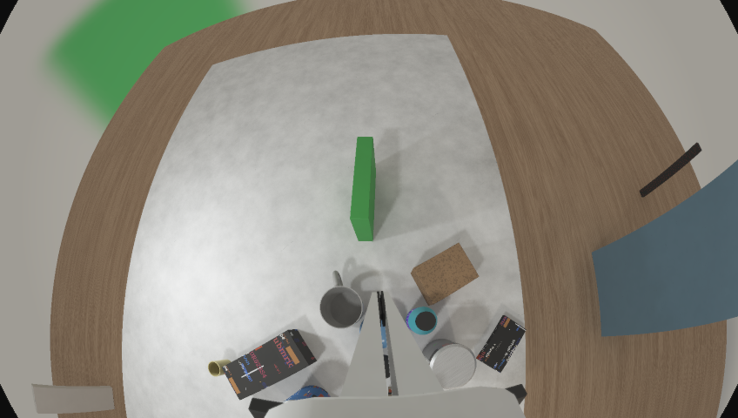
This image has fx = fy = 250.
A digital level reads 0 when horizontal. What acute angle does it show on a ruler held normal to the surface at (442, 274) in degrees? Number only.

90

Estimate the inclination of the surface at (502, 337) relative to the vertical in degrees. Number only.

90

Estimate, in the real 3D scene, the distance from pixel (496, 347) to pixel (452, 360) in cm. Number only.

14.9

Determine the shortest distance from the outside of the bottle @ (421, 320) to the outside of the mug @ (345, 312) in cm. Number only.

7.7

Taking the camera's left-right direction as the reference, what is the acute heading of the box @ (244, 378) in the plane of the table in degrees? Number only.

34

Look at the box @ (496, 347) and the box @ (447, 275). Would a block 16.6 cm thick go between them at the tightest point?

nope

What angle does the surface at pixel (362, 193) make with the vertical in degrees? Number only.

90

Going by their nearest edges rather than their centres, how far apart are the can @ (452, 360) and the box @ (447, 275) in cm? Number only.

6.7

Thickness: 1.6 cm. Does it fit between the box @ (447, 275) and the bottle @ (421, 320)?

nope

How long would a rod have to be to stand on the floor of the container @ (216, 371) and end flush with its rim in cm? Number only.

4.6

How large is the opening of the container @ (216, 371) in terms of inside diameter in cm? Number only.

3.0

